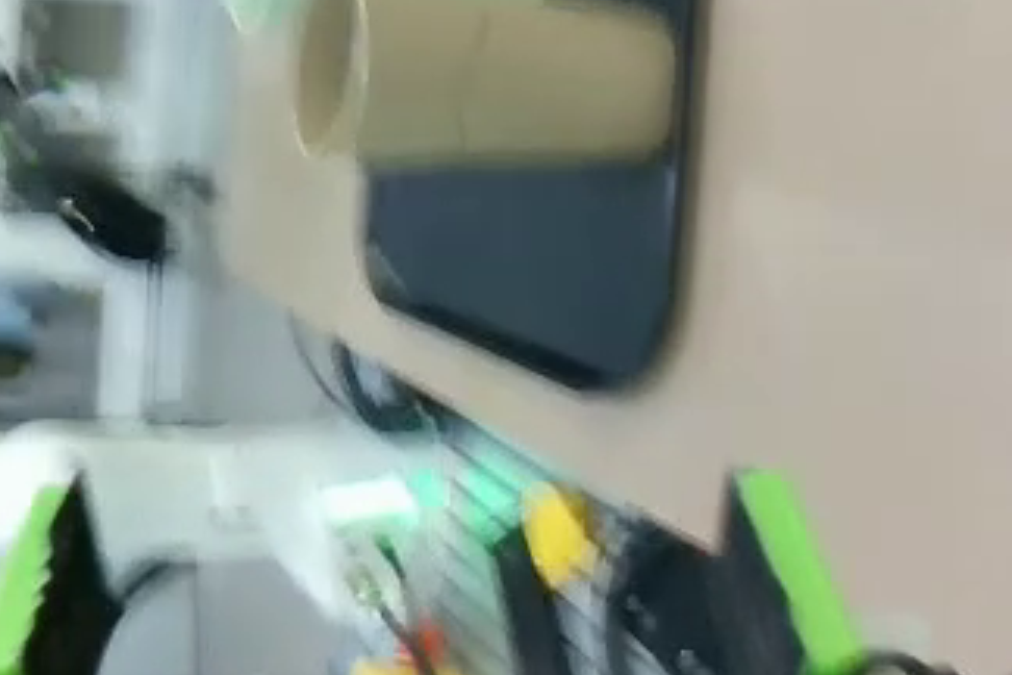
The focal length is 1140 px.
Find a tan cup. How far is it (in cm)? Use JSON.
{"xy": [426, 70], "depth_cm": 42.9}
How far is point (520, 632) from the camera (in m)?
0.829
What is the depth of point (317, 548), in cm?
99.3
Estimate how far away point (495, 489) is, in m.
0.914
